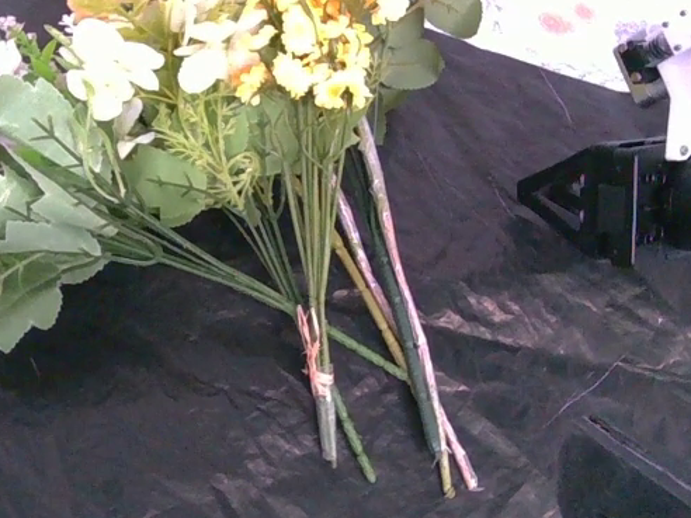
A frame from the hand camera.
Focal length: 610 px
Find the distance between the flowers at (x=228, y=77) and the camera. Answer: ~29.4 cm
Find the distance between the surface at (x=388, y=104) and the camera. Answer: ~43.6 cm
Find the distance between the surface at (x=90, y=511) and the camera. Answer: ~27.8 cm
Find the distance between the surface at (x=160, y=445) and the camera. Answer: ~30.1 cm
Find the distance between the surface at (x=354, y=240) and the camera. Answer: ~37.0 cm
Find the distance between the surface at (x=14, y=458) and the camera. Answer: ~27.7 cm
